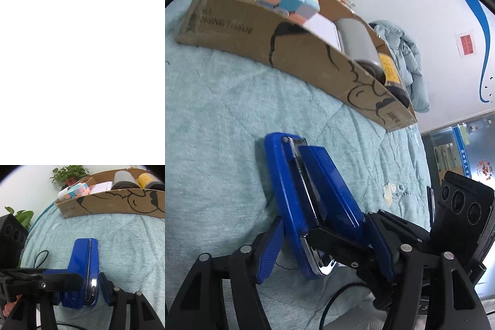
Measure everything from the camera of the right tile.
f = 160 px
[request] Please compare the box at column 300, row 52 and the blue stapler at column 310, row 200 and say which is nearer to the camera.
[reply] The blue stapler, I think.
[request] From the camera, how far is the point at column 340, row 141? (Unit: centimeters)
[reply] 21.1 centimeters or so.
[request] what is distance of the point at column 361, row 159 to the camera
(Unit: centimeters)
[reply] 23.4 centimeters from the camera.
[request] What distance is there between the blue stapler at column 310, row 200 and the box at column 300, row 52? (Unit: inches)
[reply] Straight line: 6.4 inches.
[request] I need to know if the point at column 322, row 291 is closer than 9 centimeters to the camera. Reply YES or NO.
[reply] NO.
